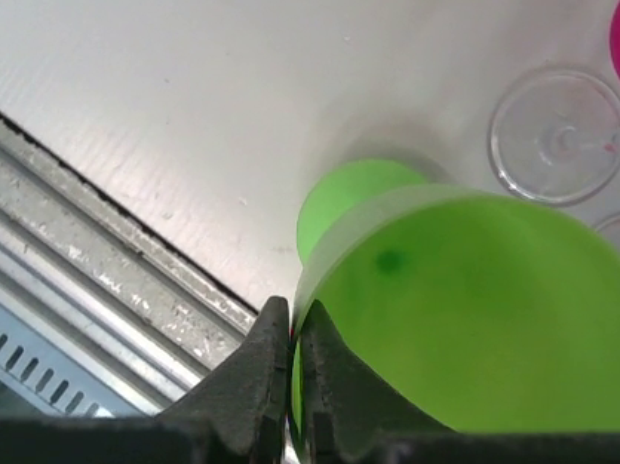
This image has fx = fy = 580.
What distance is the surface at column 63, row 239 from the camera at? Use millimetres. 322 millimetres
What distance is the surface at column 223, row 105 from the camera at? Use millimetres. 305 millimetres
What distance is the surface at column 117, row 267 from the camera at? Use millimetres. 322 millimetres
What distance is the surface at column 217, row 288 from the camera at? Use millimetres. 321 millimetres
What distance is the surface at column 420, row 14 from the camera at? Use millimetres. 291 millimetres
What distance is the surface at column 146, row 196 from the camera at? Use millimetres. 315 millimetres
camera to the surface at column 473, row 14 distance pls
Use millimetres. 289 millimetres
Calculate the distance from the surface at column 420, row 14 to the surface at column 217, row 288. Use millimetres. 178 millimetres
